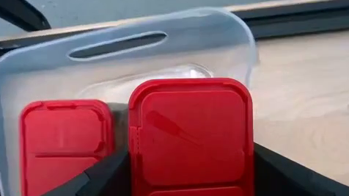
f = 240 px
Compute the depth of the red boxy spice block @ column 191, row 138 in camera coordinates. Give it in cm. Roughly is fine. Number only.
8

With the surface at column 133, row 134 as zero, what's the depth of the surface at column 292, row 99 in cm? Roughly is fine. Number only.
11

please estimate depth for the surface at column 332, row 136
Give it in cm. Roughly is fine. Number only.
19

Looking at this photo, what's the depth of the surface at column 67, row 38 in cm? Roughly is fine. Number only.
19

Let me know the depth of the surface at column 30, row 55. Give it in cm. Roughly is fine. Number only.
19

What is the distance between the camera and the surface at column 131, row 113 in cm? Roughly is fine. Number only.
9

If you measured straight from the surface at column 131, row 113 to the surface at column 49, row 150 with a ruler, what would you get in cm? Roughly is fine. Number only.
5

Need depth of the surface at column 49, row 150 from the camera. Give it in cm. Roughly is fine. Number only.
11

